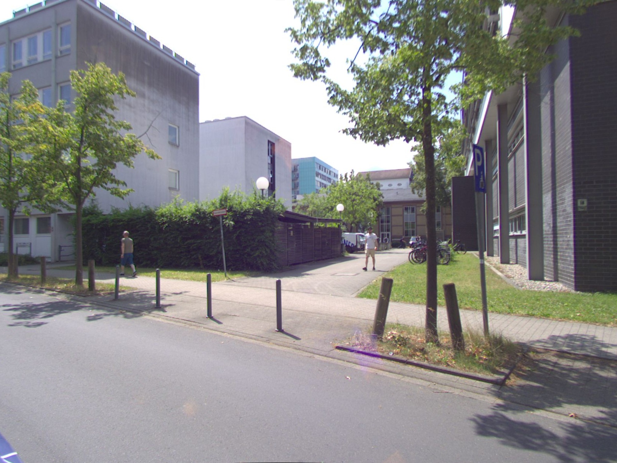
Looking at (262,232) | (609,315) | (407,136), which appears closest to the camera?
(407,136)

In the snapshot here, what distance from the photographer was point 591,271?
9.88 metres

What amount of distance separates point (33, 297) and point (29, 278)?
5071 millimetres

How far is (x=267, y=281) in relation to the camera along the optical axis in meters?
12.7

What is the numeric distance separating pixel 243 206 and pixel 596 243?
37.7 ft

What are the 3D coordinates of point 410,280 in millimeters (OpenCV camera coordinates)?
(3108, 1469, 12066)

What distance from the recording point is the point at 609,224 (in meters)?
9.80

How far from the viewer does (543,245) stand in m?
12.1

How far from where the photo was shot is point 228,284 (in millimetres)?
11844

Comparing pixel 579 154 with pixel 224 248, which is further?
pixel 224 248

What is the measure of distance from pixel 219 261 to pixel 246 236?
65.5 inches

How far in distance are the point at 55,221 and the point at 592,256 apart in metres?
25.9

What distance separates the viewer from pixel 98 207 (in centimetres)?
2346

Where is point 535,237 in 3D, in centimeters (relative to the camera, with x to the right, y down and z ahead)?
(826, 23, 1469)

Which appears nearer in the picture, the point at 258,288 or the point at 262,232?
the point at 258,288

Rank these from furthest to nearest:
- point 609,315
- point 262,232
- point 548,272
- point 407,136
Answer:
point 262,232
point 548,272
point 609,315
point 407,136

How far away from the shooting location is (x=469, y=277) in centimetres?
1278

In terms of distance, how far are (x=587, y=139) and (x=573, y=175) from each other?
88cm

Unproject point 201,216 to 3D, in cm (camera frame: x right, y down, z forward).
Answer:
(-474, -66, 1669)

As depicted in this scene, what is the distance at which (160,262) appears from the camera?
57.4 feet

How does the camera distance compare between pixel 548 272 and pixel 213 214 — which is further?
pixel 213 214

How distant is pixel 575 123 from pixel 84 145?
13669 mm

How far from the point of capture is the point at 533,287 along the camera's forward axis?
34.6 ft
